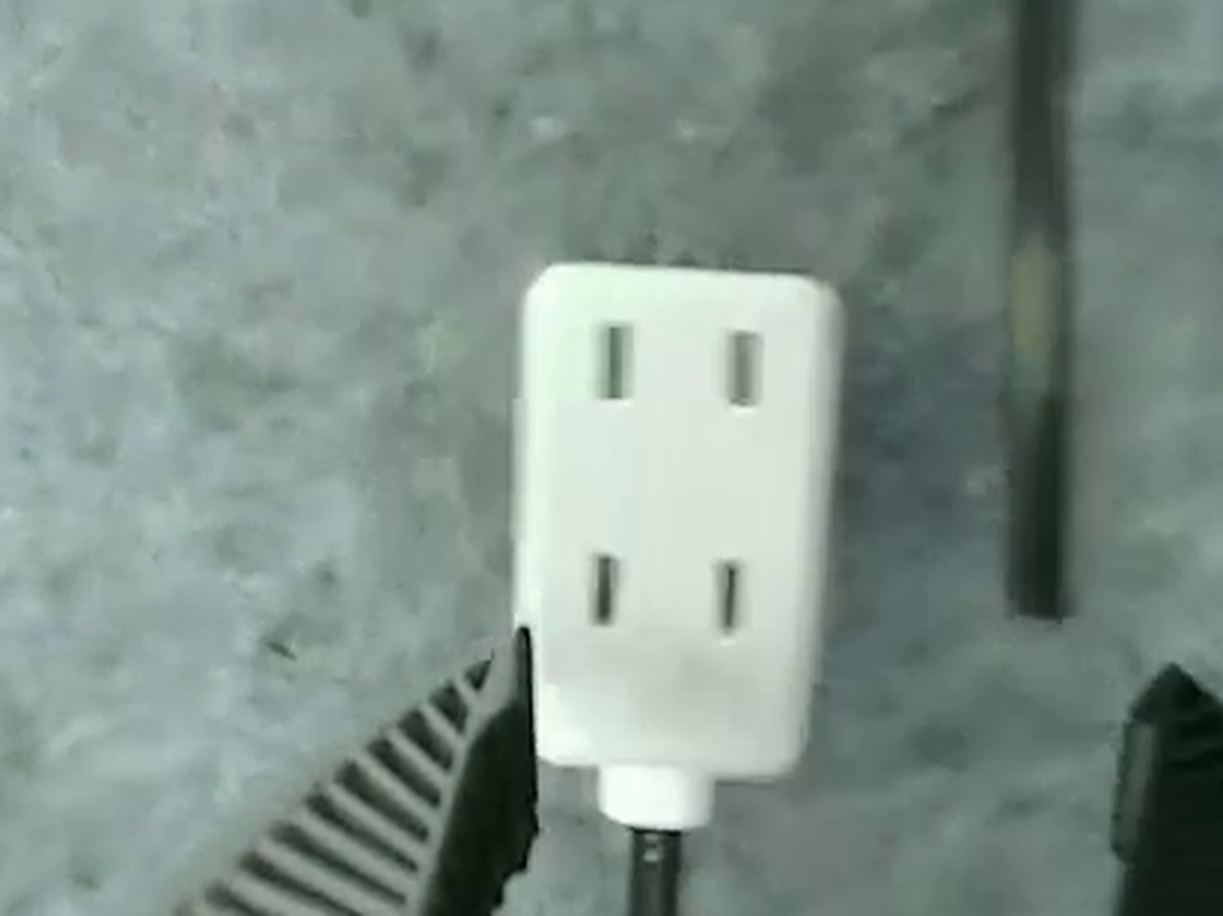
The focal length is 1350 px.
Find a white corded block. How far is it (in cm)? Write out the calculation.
Position in the image: (676, 414)
Edges: (657, 824), (686, 269)
Span in pixels = √((686 - 657)² + (824 - 269)²) = 556 px
Actual span ≈ 5.1 cm
Depth = focal length × actual span / span in pixels = 1350 × 5.1 / 556 = 12.4 cm
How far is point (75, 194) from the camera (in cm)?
13.1
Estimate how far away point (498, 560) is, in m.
0.135
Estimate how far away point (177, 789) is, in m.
0.138
